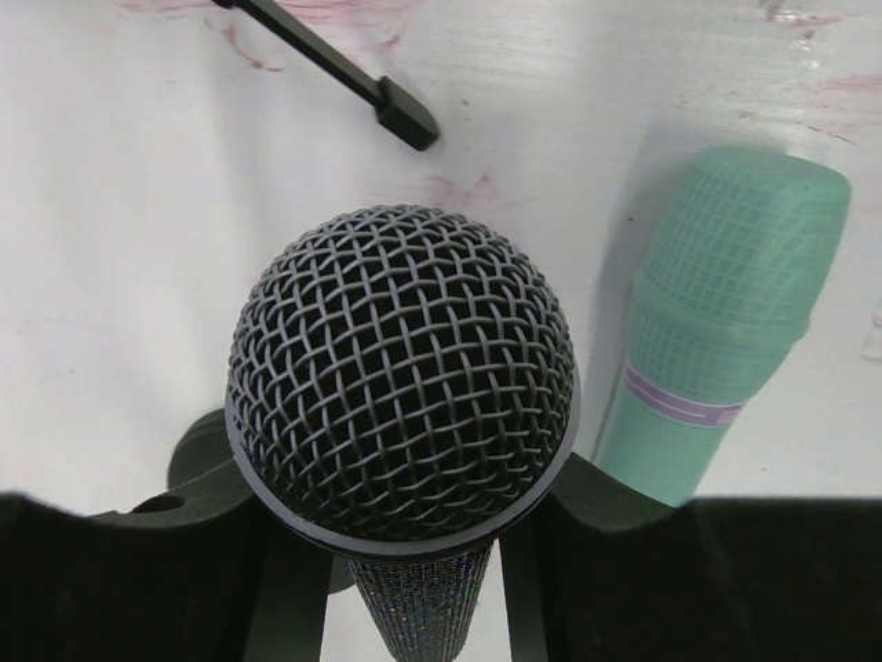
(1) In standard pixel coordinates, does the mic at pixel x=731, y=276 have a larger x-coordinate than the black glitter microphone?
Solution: yes
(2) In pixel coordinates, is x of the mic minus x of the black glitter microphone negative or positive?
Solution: positive
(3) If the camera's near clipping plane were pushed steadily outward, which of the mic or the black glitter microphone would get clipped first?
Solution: the black glitter microphone
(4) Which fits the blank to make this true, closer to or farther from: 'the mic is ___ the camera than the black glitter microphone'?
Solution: farther from
